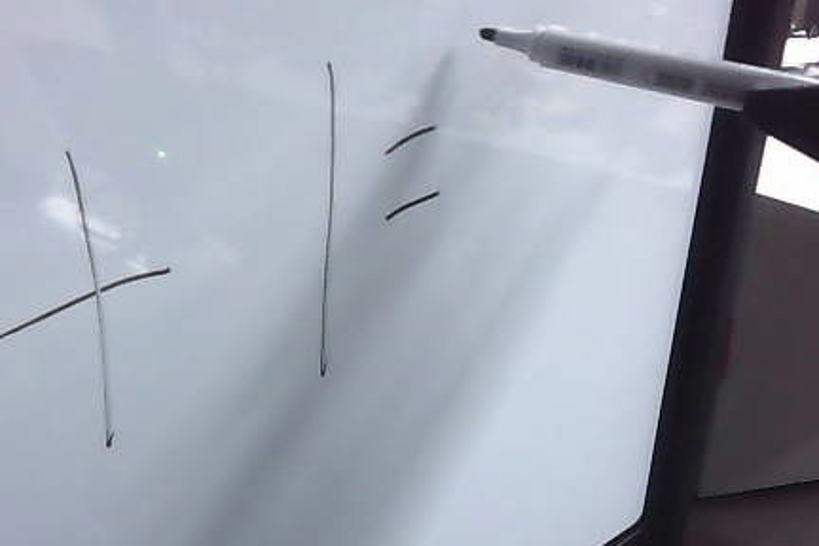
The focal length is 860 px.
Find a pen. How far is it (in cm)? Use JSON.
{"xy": [721, 84], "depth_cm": 30.3}
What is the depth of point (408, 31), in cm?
32.9
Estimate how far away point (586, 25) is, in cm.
39.1
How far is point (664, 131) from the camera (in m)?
0.460
